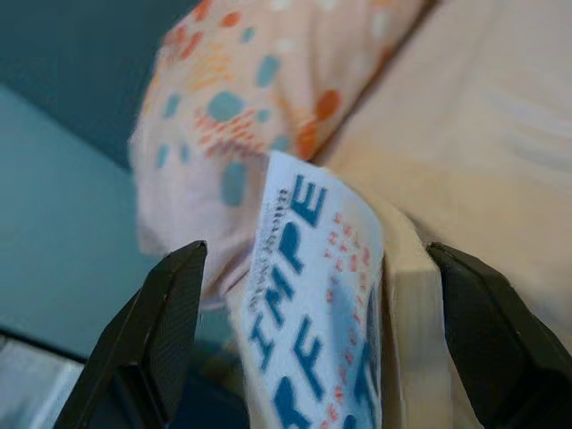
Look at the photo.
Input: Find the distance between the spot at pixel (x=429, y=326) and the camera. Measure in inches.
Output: 3.7 in
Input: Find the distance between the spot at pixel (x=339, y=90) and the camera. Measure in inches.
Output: 13.0 in
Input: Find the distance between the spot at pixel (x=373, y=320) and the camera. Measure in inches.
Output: 3.8 in
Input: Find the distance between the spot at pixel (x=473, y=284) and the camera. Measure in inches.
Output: 3.4 in
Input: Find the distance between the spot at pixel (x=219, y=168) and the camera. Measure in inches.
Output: 12.4 in
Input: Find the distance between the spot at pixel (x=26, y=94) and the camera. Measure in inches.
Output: 19.9 in
